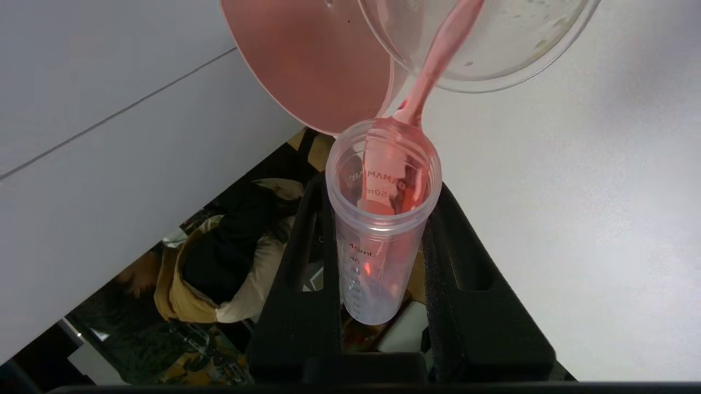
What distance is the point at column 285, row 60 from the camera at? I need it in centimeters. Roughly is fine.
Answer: Its depth is about 28 cm.
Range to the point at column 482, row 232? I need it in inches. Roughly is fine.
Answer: Its depth is about 13 in.
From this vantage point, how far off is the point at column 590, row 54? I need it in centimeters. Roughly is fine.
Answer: It's roughly 19 cm from the lens.
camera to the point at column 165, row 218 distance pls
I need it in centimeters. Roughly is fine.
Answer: Close to 60 cm.
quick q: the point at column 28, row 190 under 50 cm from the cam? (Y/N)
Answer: Y
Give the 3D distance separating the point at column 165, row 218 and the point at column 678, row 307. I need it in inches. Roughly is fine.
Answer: 26 in or so.
